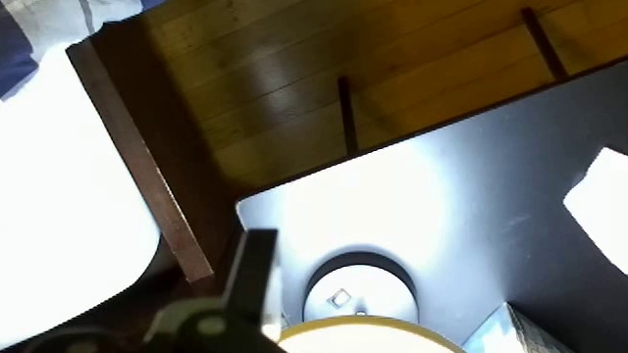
[INFO] camera-to-pixel (617, 278) distance: 74 centimetres.
[INFO] Distance (pixel (617, 278), pixel (130, 81)): 65 centimetres.
[INFO] camera range to pixel (587, 337): 77 centimetres.
[INFO] pixel (587, 337) distance from pixel (614, 162): 20 centimetres.
[INFO] pixel (212, 96) z distance from camera: 141 centimetres.
[INFO] pixel (497, 160) depth value: 70 centimetres.
[INFO] Euclidean pixel (497, 160)–pixel (212, 96): 81 centimetres.
[INFO] pixel (130, 81) distance from viewpoint: 98 centimetres.
